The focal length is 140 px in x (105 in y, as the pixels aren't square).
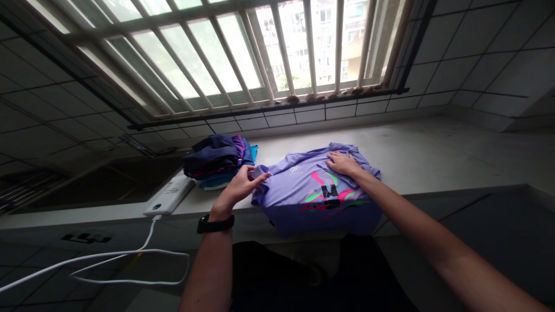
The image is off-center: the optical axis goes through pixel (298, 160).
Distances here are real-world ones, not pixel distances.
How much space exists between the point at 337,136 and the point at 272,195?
0.465m

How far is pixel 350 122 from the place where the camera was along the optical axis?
72.2 centimetres

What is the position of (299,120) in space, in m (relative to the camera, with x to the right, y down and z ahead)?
(0.007, -0.268, 0.695)

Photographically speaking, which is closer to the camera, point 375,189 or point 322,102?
point 375,189

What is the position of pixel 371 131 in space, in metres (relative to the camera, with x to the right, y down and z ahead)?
(0.339, -0.175, 0.631)

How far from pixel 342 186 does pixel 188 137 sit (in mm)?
862

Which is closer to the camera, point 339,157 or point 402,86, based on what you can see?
point 339,157

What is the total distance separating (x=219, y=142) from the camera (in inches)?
18.10

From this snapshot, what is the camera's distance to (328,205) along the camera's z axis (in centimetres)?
36.1

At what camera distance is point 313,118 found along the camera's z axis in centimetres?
69.4

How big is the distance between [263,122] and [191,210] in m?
0.556

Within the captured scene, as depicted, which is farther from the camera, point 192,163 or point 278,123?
point 278,123

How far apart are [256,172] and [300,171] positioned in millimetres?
164

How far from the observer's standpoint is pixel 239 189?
0.948 feet

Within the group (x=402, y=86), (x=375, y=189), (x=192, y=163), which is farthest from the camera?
(x=402, y=86)

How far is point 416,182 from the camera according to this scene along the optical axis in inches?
14.66

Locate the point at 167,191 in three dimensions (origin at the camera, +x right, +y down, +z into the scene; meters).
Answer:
(-0.420, 0.133, 0.437)

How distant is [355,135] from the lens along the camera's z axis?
624 millimetres

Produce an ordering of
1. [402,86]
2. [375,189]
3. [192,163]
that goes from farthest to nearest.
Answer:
[402,86], [192,163], [375,189]

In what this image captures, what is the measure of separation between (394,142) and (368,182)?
33.2cm

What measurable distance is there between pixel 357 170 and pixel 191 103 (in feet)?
2.762

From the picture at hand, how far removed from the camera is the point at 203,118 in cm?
66.9

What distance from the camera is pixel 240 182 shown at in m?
0.303
